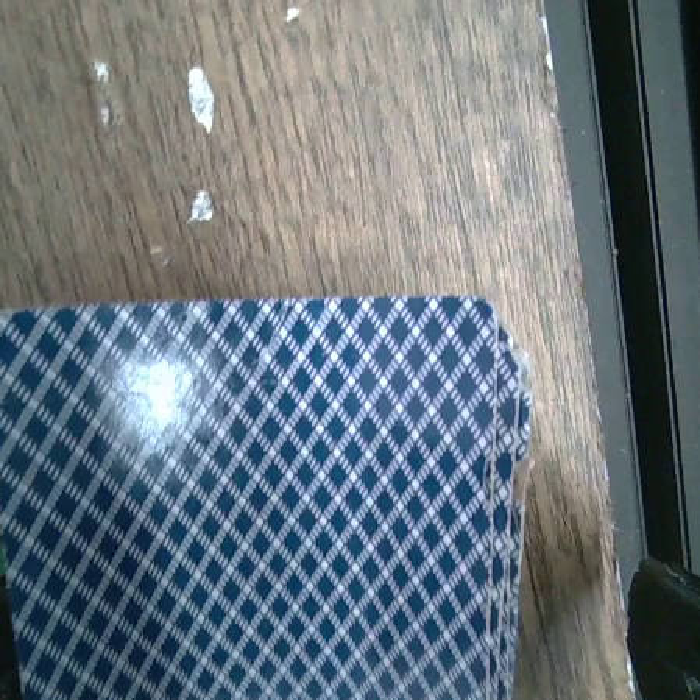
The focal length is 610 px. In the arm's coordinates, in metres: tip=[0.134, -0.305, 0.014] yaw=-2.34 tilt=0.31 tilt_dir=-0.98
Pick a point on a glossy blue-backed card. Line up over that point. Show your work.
Glossy blue-backed card: at (262, 515)
Where the gripper would land: (346, 601)
Gap right in the picture ≈ -0.011 m
Gap up in the picture ≈ 0.021 m
Picture right, in the arm's axes = (cos(yaw), sin(yaw)) = (cos(-2.34), sin(-2.34)) = (-0.696, -0.718)
Picture up, in the arm's axes = (-sin(yaw), cos(yaw)) = (0.718, -0.696)
Move = gap right * picture right + gap up * picture up = -0.011 * (-0.696, -0.718) + 0.021 * (0.718, -0.696) = (0.023, -0.007) m
Target = tip + move = (0.134, -0.305) + (0.023, -0.007) = (0.157, -0.312) m
Length of the move = sqrt(0.023^2 + (-0.007)^2) = 0.024 m
Lined up to begin with (within 0.02 m)? 0.024 >= 0.02, so no
